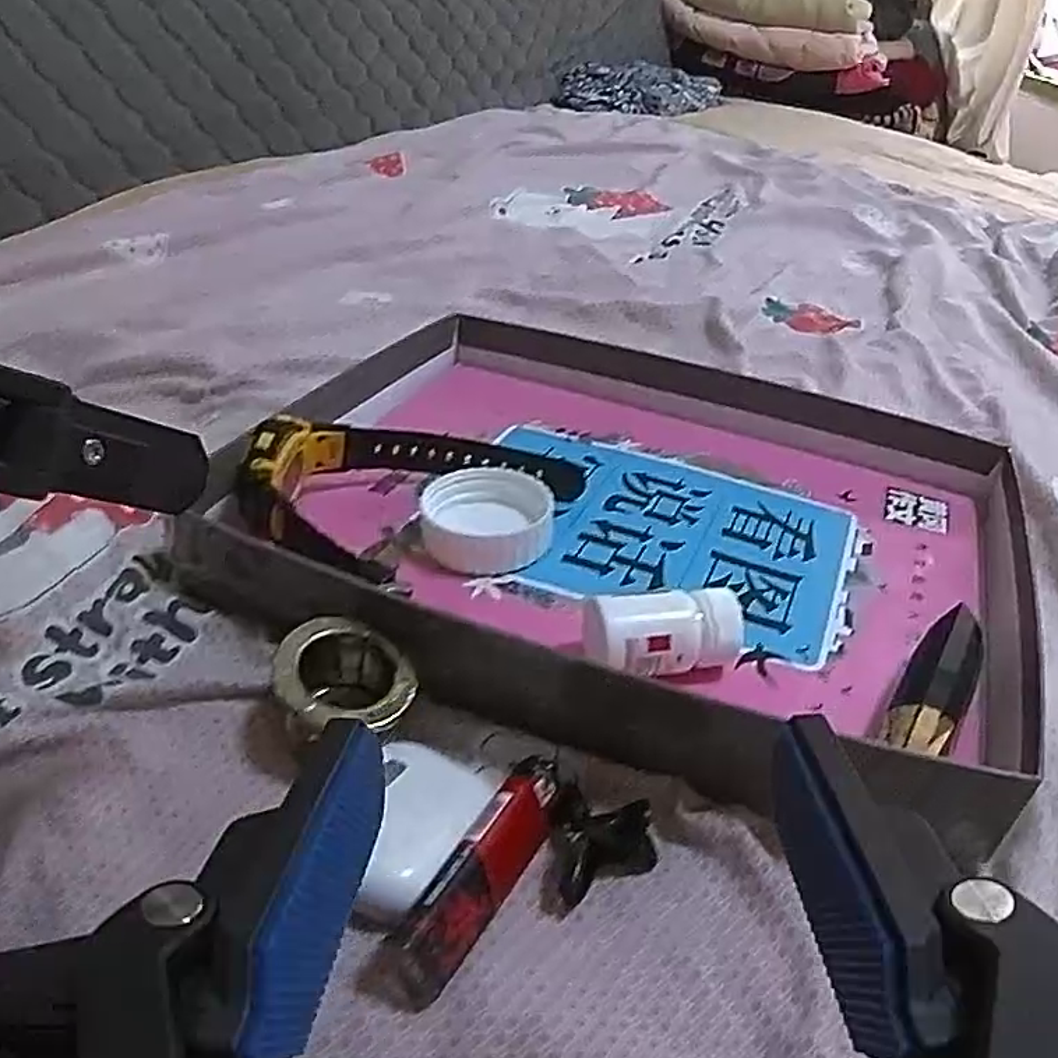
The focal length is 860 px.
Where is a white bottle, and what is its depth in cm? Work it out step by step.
Location: (679, 630)
Opposite edges: (583, 641), (743, 627)
Apparent size = √((743 - 583)² + (641 - 627)²) = 161 px
Actual size ≈ 5.1 cm
Depth = focal length × actual size / apparent size = 860 × 5.1 / 161 = 27.2 cm
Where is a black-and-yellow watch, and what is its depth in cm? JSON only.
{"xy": [292, 447], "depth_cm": 31.4}
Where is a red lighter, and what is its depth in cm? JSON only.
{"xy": [508, 831], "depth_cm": 21.7}
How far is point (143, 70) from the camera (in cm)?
69.9
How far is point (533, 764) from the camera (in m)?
0.238
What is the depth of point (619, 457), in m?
0.399
